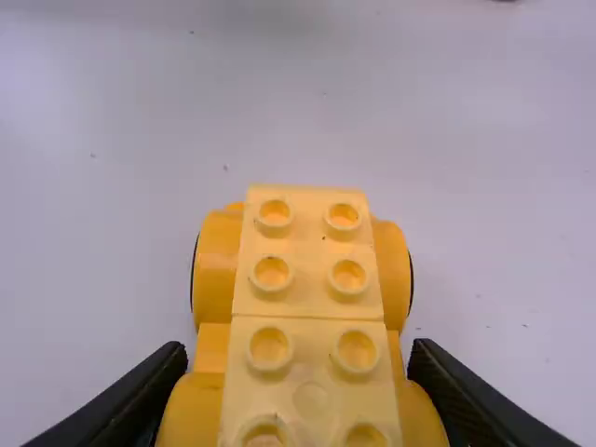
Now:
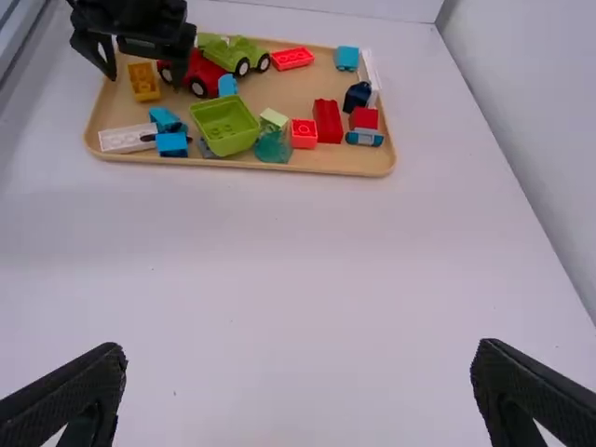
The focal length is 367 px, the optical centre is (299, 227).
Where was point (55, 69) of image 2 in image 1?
out of view
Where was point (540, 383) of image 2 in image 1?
on the gripper
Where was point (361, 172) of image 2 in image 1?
out of view
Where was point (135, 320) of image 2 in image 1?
[151, 67]
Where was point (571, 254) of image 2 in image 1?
out of view
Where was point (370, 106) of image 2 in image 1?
out of view
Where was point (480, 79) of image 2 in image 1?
out of view
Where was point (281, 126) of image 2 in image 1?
out of view
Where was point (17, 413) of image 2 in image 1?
on the gripper
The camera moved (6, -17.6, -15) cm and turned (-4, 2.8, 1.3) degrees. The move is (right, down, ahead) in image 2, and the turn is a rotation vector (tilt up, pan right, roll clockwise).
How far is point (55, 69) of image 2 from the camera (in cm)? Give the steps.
In image 1: out of view, so can't triangulate
Depth: about 48.4 cm
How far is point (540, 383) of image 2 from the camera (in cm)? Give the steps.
In image 1: it moves with the camera, so can't triangulate
Depth: about 6.9 cm
